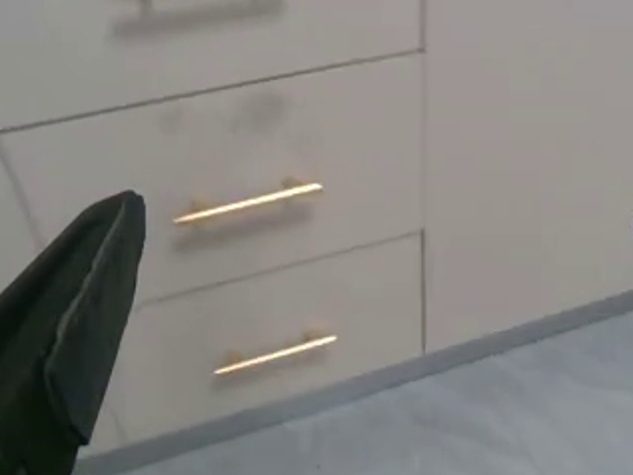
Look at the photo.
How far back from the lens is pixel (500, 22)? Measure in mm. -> 676
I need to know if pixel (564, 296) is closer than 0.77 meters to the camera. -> no
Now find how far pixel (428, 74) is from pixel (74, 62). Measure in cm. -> 34.8
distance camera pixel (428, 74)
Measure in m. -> 0.687
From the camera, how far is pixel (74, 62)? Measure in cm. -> 56.9
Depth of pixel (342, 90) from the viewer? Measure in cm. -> 66.7
